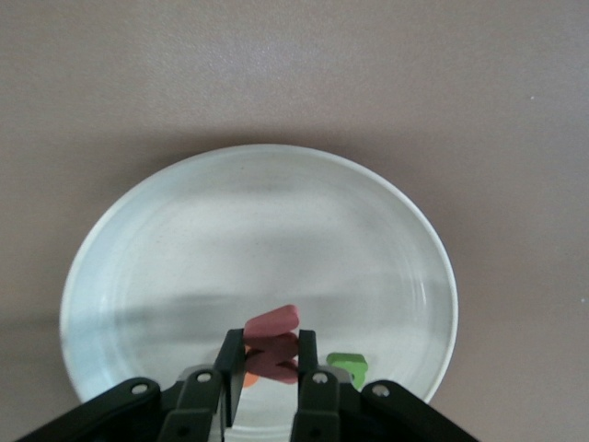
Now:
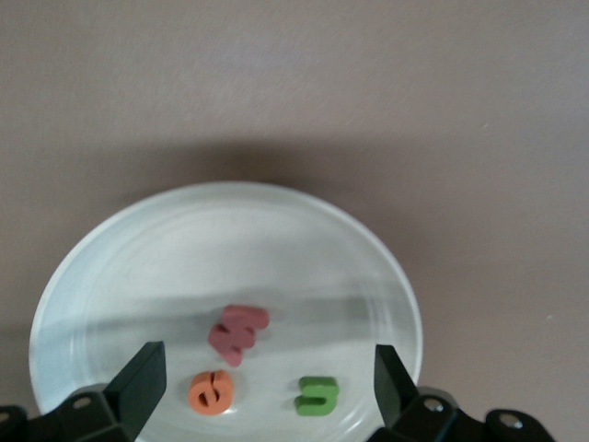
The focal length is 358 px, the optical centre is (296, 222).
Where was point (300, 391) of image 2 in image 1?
hidden
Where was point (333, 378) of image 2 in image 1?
[362, 356]
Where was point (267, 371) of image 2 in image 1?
hidden
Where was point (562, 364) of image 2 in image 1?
out of view
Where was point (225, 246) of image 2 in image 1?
[250, 229]
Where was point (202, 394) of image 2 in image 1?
hidden
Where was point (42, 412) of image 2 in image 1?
[78, 399]
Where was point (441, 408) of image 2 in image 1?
on the gripper
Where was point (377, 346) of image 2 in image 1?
on the gripper
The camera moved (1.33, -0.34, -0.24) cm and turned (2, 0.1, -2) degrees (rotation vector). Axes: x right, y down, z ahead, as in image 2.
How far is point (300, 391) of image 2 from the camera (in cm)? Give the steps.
Match in image 1: hidden, so can't triangulate
Depth ≈ 21.5 cm
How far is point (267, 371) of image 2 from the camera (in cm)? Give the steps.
Match in image 1: hidden, so can't triangulate
Depth ≈ 21.0 cm
